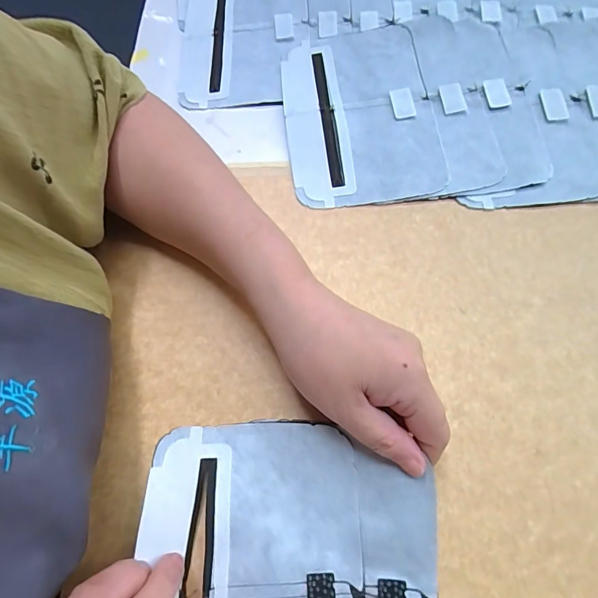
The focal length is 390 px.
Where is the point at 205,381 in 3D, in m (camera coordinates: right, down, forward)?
(-0.067, 0.059, 0.280)

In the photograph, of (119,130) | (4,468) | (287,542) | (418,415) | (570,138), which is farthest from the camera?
(570,138)

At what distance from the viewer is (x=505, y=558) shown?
0.23m

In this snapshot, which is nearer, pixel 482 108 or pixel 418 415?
pixel 418 415

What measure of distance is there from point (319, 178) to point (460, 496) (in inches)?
10.16

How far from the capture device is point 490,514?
0.795 ft

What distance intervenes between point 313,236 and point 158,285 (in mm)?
130

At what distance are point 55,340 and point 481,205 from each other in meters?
0.32

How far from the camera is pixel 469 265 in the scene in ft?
1.00

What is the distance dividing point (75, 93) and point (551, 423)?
367 millimetres

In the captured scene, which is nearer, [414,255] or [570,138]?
[414,255]

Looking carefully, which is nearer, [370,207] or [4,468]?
[4,468]

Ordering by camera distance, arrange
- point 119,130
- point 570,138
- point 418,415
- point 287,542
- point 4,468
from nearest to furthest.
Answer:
1. point 4,468
2. point 418,415
3. point 287,542
4. point 119,130
5. point 570,138

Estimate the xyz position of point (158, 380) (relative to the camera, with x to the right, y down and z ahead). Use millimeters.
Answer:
(-101, 58, 284)

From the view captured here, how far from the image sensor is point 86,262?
0.25 m

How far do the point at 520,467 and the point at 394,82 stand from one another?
0.34m

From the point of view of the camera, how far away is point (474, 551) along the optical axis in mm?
236

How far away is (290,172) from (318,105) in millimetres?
75

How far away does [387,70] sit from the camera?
15.20 inches

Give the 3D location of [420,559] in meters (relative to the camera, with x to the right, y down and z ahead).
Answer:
(0.070, 0.150, 0.227)

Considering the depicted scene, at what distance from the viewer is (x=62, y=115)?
231mm

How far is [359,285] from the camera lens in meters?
0.30

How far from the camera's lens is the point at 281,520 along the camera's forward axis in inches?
9.50
